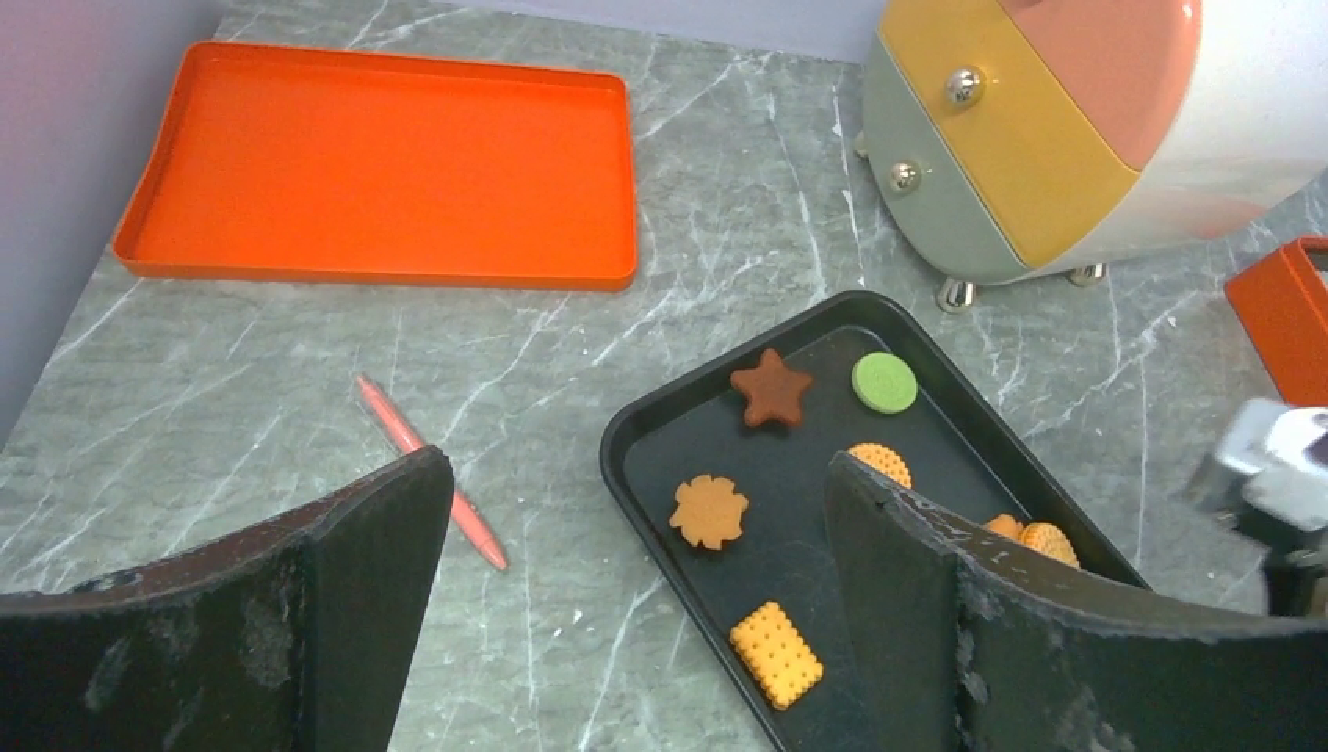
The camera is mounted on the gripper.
Would the green round be on the right or left hand side of a person facing the camera head-on? Answer: left
Suppose the planner flips the frame vertically. Which side, right or left, holds the orange box at (1275, 290)? Answer: right
If I pad the canvas so the green round ends up centred, which side needs the extra padding, right or left? Answer: right
A vertical line starts at the photo's centre and slides sideways. To cross the orange box at (1275, 290) before reaching a side edge, which way should it slide, right or left? Answer: right
